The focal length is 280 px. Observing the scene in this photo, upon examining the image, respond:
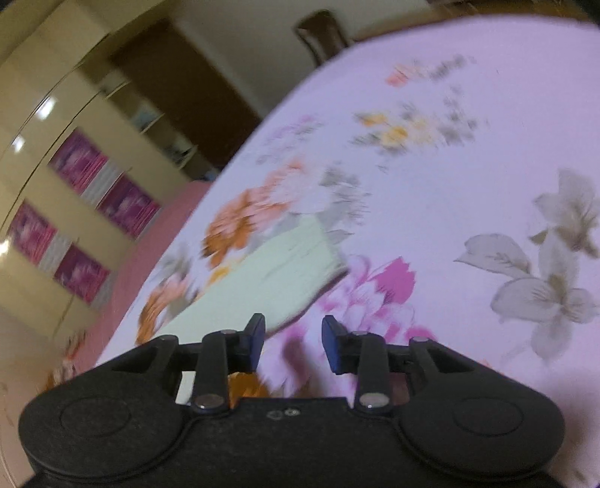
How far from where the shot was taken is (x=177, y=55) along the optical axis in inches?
89.90

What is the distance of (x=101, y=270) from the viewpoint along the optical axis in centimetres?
207.4

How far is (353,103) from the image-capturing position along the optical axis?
29.5 centimetres

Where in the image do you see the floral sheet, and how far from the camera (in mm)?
(469, 169), 148 mm

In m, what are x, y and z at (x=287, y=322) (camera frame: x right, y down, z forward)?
(-0.005, 0.042, 0.174)

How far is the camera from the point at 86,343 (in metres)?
1.626

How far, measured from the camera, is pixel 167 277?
33.9cm

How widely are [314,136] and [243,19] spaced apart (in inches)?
101.09

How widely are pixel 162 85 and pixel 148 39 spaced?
0.636 metres

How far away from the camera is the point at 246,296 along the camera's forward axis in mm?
207

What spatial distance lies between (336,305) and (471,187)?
109mm

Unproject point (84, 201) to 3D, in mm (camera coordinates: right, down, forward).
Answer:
(-1794, -473, 1853)

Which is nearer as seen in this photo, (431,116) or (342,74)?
(431,116)

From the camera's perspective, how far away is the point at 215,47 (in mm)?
2338

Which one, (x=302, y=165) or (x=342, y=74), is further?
(x=342, y=74)

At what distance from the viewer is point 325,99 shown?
35.3 cm

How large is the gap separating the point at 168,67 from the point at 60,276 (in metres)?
2.372

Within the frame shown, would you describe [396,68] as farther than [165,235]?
No
